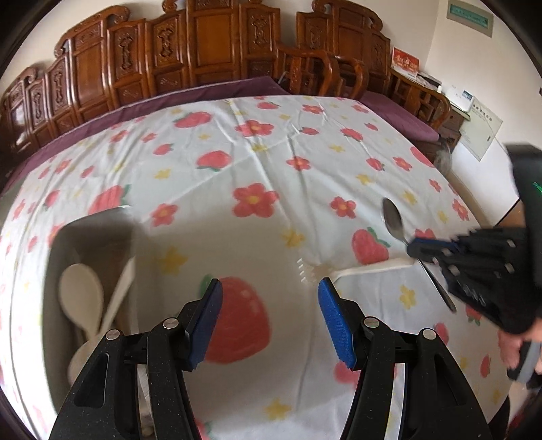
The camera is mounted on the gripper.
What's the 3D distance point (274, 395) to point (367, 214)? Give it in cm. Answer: 22.6 cm.
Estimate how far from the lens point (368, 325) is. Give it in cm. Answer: 6.9 cm.
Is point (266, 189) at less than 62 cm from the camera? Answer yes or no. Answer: Yes.
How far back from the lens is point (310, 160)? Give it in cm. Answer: 29.8 cm.
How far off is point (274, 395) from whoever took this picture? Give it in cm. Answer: 12.9 cm.
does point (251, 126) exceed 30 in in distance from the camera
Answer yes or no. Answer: No.
